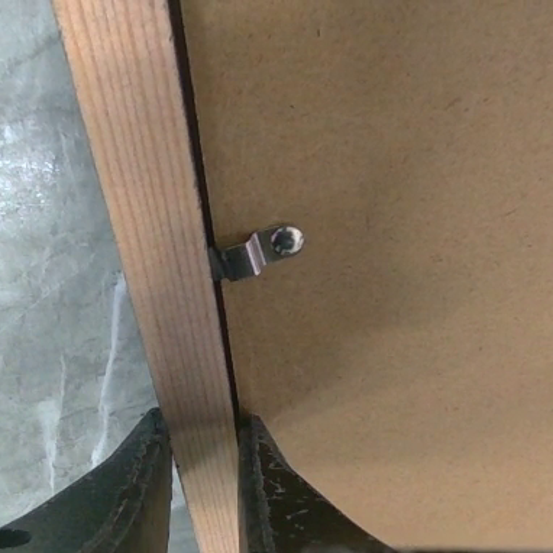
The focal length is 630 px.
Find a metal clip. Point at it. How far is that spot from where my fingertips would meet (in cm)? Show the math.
Where the fingertips would meet: pixel (210, 424), depth ≈ 14.9 cm
Metal clip: pixel (261, 254), depth ≈ 12.3 cm
Ahead = object depth - fingertip depth = 12.3 - 14.9 = -2.6 cm
Right of the fingertips ≈ 1.1 cm
Down from the fingertips ≈ -3.7 cm
Total distance = √(ahead² + right² + down²) = √((-2.6)² + 1.1² + (-3.7)²) = 4.7 cm
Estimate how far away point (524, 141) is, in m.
0.111
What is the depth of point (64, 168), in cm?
11.3
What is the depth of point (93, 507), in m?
0.088
